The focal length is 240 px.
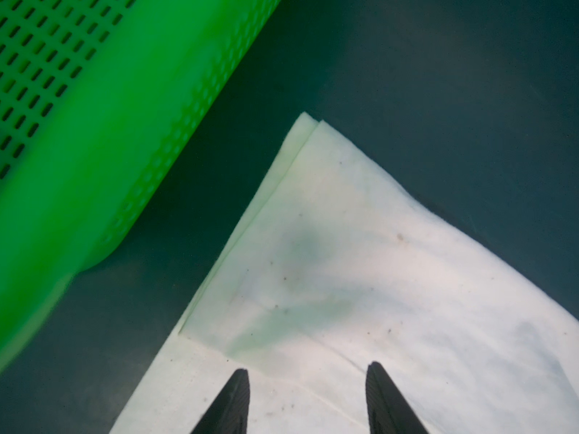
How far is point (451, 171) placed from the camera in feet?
0.540

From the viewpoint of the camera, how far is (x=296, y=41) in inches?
6.38

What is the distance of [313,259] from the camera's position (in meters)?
0.146

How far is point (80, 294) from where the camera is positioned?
0.435 ft

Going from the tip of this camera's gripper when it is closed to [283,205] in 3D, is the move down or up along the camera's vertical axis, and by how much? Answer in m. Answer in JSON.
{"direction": "up", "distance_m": 0.061}

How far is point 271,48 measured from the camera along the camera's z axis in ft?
0.523

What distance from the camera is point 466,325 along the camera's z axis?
0.150 m

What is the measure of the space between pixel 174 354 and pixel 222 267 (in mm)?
51

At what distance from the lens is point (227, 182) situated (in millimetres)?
147

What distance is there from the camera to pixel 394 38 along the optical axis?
17.1cm

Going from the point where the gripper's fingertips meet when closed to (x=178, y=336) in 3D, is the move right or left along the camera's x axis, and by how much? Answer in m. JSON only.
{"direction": "left", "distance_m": 0.065}

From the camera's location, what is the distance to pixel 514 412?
147 millimetres

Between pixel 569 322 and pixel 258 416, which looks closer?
pixel 258 416

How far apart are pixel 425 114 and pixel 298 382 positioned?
0.184 metres

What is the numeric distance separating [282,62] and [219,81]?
0.049 meters

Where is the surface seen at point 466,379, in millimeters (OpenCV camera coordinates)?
(116, 99, 146)

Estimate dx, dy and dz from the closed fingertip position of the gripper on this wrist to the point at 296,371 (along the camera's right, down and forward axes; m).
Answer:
(0.000, 0.030, 0.047)

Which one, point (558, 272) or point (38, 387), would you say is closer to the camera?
point (38, 387)

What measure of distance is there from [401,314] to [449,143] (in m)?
0.116

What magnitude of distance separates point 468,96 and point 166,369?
25.9cm

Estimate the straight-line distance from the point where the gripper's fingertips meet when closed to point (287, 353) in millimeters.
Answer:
52

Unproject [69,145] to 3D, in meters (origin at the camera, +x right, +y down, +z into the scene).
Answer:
(-0.061, -0.019, 0.072)

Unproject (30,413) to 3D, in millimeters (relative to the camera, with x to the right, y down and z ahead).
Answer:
(-129, 92, 125)

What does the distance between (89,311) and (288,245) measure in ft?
0.360

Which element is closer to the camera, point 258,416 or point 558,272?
point 258,416
